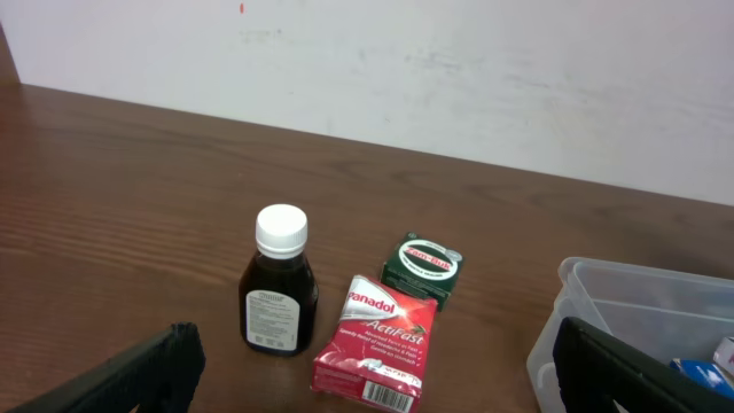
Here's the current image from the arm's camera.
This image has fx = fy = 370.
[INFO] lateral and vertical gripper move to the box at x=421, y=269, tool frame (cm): right by 4.6, down by 12.3
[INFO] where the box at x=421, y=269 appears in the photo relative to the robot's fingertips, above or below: above
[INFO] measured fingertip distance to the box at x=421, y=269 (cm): 24.2
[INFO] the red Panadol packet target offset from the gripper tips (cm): right by 0.1, down by 12.0, forward by 9.8
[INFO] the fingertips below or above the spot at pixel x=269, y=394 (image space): above
